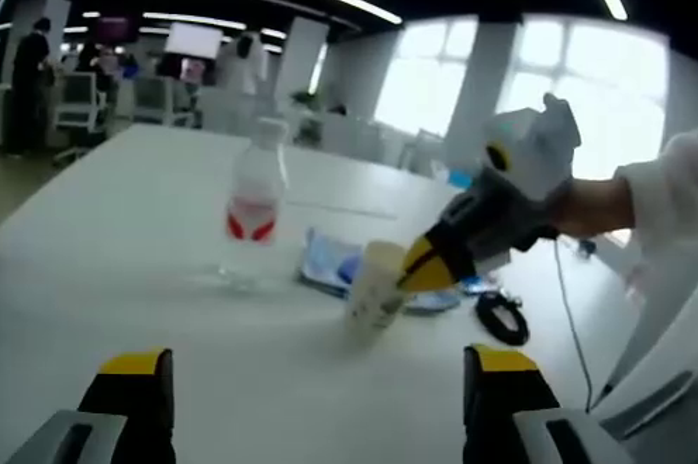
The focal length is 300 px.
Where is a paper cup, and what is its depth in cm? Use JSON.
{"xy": [376, 300], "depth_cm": 26.0}
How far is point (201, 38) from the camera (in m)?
2.66
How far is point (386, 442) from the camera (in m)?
0.18
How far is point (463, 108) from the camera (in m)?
2.80
